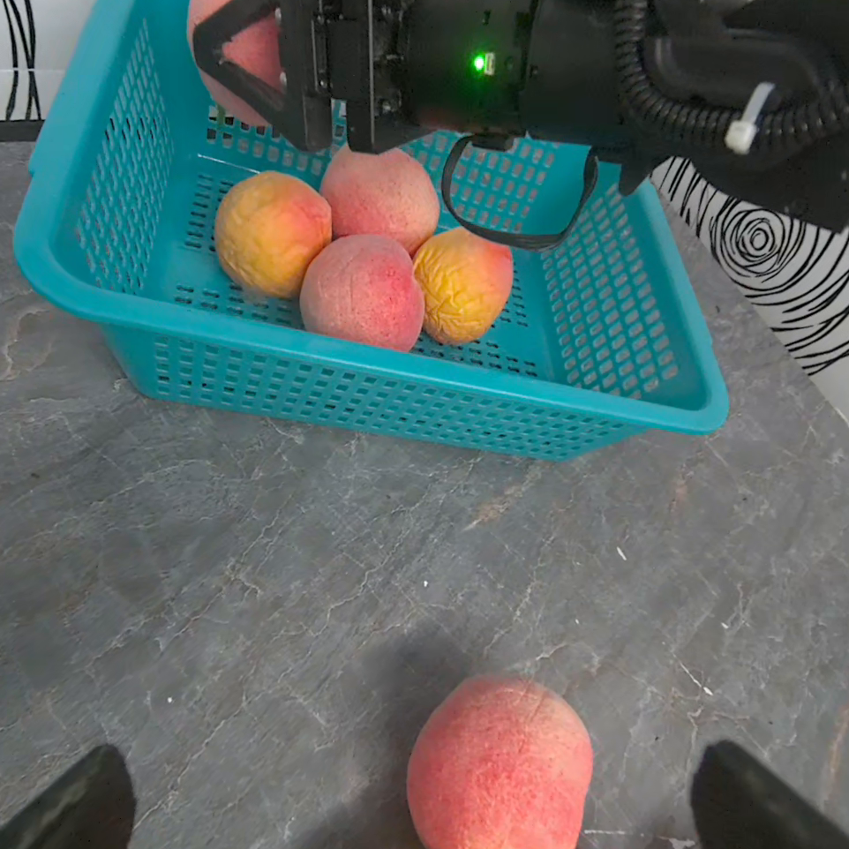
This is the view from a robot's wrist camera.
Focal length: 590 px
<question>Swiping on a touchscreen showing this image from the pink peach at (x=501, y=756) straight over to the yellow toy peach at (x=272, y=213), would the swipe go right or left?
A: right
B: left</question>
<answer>B</answer>
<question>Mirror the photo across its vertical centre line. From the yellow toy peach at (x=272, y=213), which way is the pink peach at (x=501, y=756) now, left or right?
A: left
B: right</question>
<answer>A</answer>
